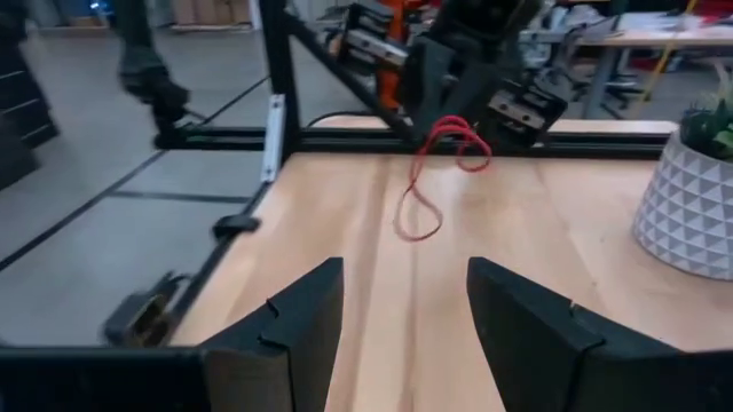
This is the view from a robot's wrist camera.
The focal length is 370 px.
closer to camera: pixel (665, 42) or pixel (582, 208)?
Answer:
pixel (582, 208)
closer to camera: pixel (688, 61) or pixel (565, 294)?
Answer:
pixel (565, 294)
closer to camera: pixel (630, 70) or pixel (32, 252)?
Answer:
pixel (32, 252)
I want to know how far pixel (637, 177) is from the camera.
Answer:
0.57 m
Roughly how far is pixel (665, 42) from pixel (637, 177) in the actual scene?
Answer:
1.85 m
